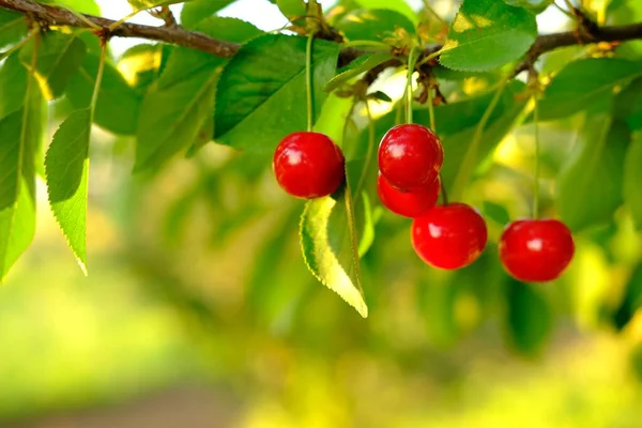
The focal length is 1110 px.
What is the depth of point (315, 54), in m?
0.287
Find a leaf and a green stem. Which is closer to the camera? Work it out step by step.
Leaf: at (71, 181), depth ≈ 27.2 cm
Green stem: at (475, 142), depth ≈ 33.3 cm
Comparison: 27.2 < 33.3
Closer to the camera: leaf
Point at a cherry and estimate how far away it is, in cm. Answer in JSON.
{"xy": [536, 249], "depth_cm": 31.6}
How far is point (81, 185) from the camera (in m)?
0.269
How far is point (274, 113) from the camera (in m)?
0.293
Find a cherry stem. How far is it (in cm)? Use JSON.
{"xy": [536, 159], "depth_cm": 33.1}
